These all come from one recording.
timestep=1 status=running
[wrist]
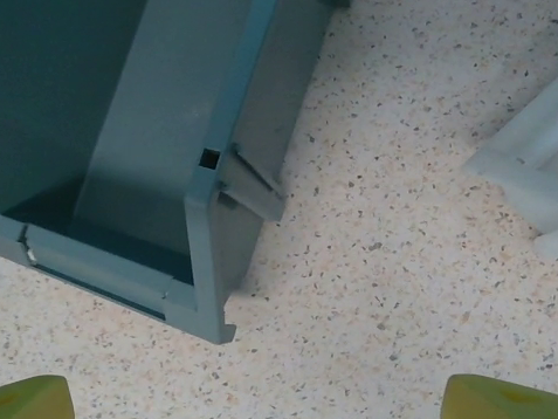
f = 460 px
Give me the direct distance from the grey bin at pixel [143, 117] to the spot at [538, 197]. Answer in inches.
about 9.1 inches
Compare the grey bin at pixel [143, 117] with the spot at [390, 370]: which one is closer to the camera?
the spot at [390, 370]
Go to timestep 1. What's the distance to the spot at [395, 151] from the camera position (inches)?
about 10.6 inches
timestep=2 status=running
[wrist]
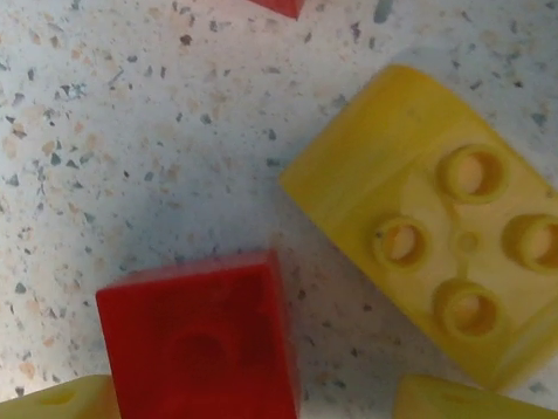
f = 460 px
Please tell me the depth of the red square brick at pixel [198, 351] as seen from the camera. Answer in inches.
about 3.1 inches
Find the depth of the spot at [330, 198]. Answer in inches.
about 3.2 inches
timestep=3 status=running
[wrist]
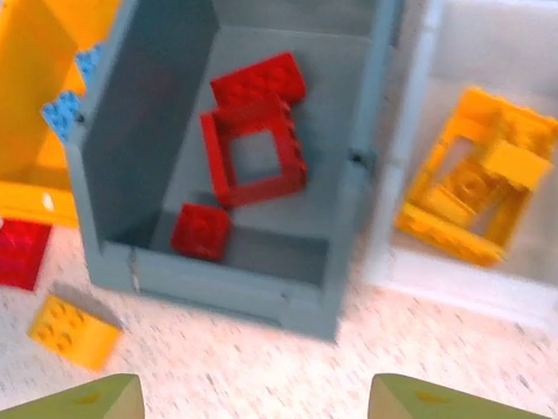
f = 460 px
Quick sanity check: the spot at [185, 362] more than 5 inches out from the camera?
yes
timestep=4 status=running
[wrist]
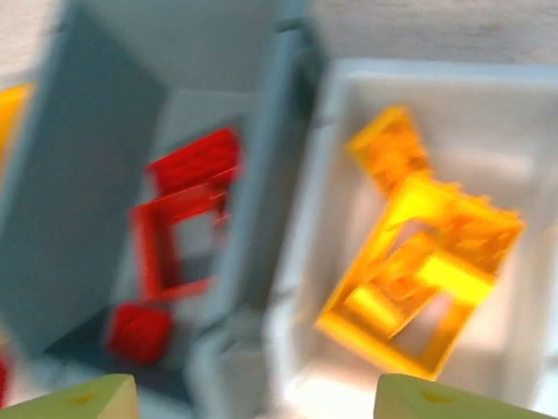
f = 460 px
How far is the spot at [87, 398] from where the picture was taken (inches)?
about 3.0 inches
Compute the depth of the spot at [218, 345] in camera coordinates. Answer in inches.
about 7.1 inches
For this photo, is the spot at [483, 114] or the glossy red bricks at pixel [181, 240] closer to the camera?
the spot at [483, 114]
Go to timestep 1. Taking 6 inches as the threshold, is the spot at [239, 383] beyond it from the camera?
yes
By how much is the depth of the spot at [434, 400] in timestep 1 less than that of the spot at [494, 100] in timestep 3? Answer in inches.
2.4 inches
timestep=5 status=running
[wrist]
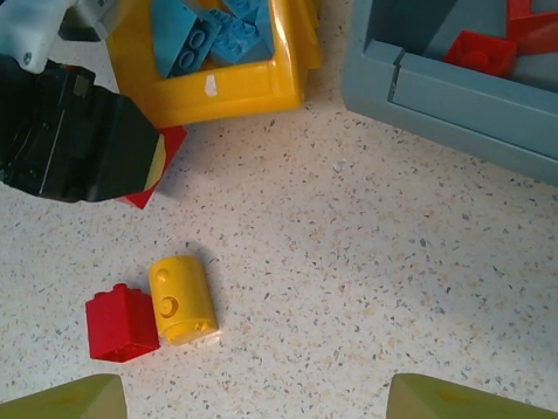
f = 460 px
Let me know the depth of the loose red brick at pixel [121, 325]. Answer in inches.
about 10.8 inches
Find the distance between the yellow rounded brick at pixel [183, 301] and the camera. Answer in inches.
about 10.7 inches
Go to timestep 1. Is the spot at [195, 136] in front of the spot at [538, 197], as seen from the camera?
no
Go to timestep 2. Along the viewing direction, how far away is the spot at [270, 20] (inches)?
about 3.8 inches
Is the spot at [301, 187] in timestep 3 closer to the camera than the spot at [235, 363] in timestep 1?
no
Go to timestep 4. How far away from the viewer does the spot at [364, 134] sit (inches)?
about 9.7 inches
